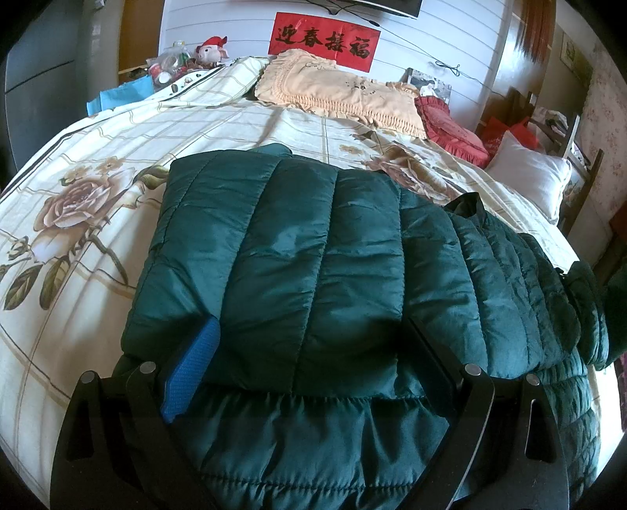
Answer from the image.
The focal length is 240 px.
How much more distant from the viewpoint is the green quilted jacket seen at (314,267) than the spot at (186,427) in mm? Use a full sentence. Seen from the camera, the green quilted jacket seen at (314,267) lies further off than the spot at (186,427) by about 44 millimetres.
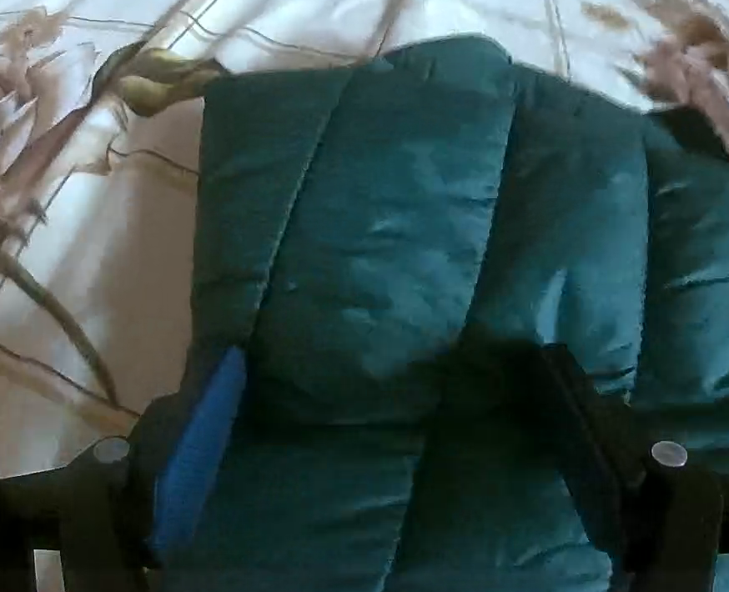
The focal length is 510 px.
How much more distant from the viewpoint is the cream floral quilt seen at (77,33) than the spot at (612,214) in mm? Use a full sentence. Seen from the camera, the cream floral quilt seen at (77,33) lies further off than the spot at (612,214) by about 117 millimetres.
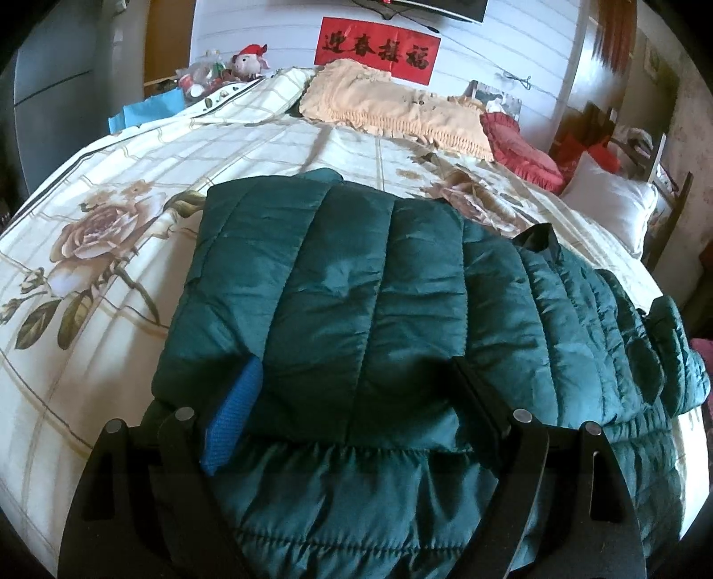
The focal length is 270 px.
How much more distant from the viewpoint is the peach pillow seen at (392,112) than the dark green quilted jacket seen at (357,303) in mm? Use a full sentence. Seen from the camera, the peach pillow seen at (392,112) lies further off than the dark green quilted jacket seen at (357,303) by about 607 millimetres.
